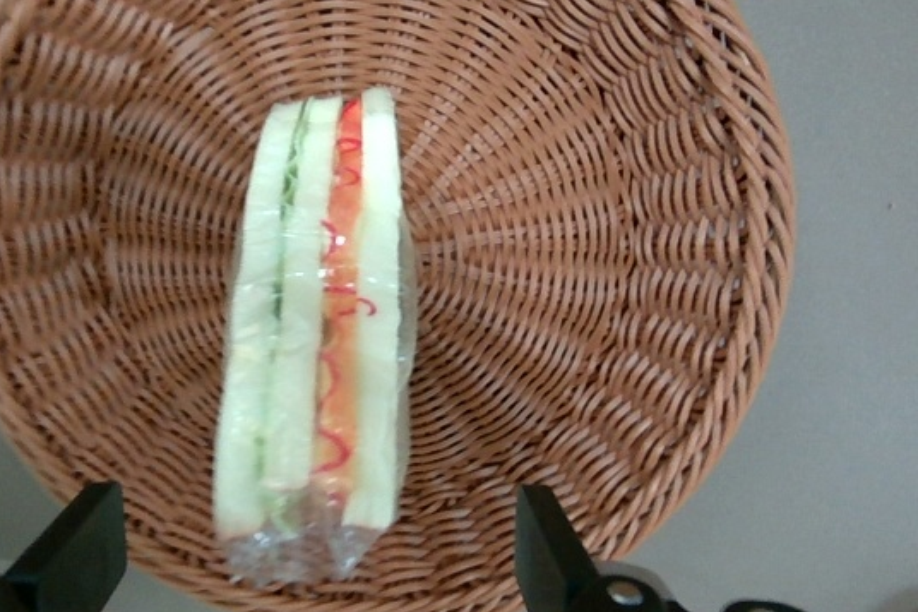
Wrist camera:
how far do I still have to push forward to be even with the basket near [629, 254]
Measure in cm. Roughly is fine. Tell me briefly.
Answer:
Estimated 11 cm.
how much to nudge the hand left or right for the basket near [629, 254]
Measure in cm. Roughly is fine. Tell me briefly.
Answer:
11 cm right.
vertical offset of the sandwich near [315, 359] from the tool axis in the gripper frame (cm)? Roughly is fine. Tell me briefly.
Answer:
3 cm up in the wrist view.
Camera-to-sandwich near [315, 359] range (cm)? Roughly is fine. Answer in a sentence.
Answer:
It's 18 cm away.
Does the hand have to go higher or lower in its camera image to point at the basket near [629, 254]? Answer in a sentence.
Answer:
Move the hand up.
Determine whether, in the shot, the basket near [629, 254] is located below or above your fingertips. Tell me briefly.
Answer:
The basket near [629, 254] appears above the fingertips in the shot.
